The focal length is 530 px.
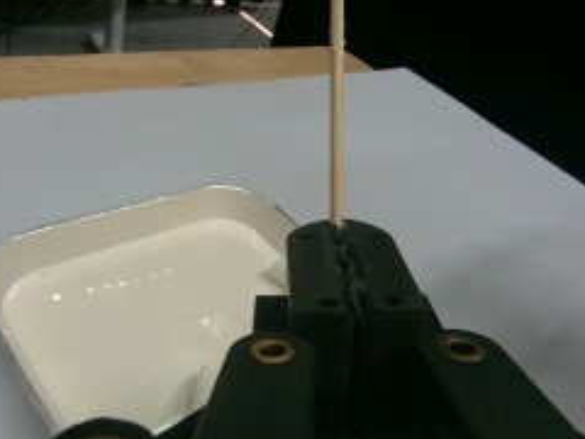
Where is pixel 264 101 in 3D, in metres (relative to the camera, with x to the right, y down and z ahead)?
(-0.022, -0.093, 0.427)

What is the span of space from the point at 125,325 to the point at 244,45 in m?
2.12

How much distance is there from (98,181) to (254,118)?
144 mm

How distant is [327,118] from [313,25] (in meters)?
0.98

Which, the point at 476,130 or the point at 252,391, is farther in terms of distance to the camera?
the point at 476,130

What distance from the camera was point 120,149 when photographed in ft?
1.05

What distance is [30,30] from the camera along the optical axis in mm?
1736

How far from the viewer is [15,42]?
1.65 metres

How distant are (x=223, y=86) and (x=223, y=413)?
39.1cm

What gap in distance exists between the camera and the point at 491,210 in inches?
15.49

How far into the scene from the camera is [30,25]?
1.76m

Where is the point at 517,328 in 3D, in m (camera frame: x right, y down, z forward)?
(0.127, 0.061, 0.297)

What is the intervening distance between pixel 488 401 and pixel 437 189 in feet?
1.14

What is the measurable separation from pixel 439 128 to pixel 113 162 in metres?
0.30

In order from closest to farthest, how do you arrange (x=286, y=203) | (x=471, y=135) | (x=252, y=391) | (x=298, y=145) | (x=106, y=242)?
(x=252, y=391), (x=106, y=242), (x=286, y=203), (x=298, y=145), (x=471, y=135)

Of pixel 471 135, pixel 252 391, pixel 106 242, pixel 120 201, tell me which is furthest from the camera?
pixel 471 135

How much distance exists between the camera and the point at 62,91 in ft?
1.28

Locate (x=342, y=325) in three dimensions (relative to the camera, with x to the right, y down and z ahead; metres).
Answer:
(0.007, 0.015, 0.075)

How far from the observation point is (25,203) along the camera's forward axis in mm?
263

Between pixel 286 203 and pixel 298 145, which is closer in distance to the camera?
pixel 286 203

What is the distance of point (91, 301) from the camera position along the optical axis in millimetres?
227

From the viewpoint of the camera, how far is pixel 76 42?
1.77 metres

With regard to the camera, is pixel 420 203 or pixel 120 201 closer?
pixel 120 201
